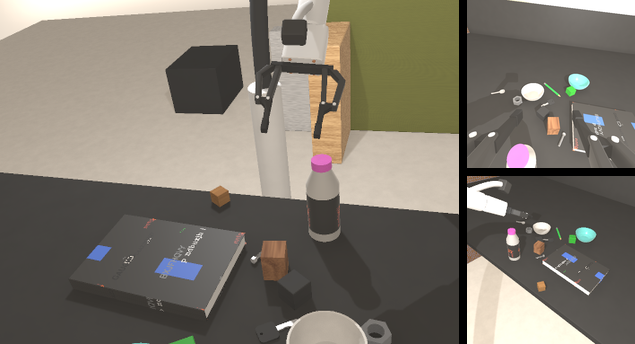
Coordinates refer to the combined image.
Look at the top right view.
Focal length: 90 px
Q: Distance of the nut at x=516, y=99 from the lens?
A: 36.5cm
Q: From where the camera sits, does the bowl at x=532, y=91 lie nearer than point x=555, y=32? Reply YES or NO.
A: YES
Q: Is the book at x=604, y=124 nearer the camera than the block at x=553, y=125 is? Reply YES or NO.
A: NO
Q: What's the straight distance from the book at x=604, y=124 over to the nut at x=516, y=99?
A: 33.8cm
Q: Report the point-to-point distance between the bolt at x=561, y=139 and the bottle at x=521, y=157.
A: 17.0cm
Q: Okay, the key at x=549, y=102 versus the bottle at x=521, y=157: which one's closer to the camera?
A: The bottle
Q: Estimate how far from the lens the bolt at x=561, y=139 is.
A: 26.8cm
Q: Is point x=622, y=30 at a shallower depth than point x=580, y=98? Reply YES or NO.
A: NO
